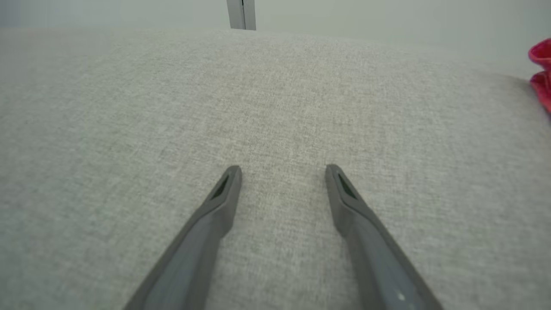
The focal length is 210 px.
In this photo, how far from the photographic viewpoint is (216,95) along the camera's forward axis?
0.14 m

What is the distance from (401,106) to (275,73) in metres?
0.09

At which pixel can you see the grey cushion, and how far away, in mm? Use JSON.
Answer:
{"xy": [215, 107], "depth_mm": 132}

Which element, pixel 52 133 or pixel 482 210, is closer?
pixel 482 210

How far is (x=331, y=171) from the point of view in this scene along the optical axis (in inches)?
3.72

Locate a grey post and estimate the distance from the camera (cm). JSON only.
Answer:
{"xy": [241, 14], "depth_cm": 56.1}

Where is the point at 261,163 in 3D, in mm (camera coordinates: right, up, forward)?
(-7, -4, 105)

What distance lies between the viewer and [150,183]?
0.10 meters

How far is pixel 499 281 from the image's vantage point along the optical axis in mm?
73

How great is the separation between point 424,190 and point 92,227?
0.474ft

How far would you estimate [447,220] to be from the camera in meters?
0.09

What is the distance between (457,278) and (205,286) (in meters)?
0.09

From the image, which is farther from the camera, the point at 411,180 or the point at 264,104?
the point at 264,104

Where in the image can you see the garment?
[541, 73]

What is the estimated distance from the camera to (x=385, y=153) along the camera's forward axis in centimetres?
10.9

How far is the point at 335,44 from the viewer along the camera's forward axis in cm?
20.6

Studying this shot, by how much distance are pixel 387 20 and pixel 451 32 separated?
15.2 centimetres

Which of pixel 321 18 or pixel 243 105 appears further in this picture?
pixel 321 18

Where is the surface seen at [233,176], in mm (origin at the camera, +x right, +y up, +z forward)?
(-18, -9, 92)

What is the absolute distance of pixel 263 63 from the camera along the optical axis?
0.17 m
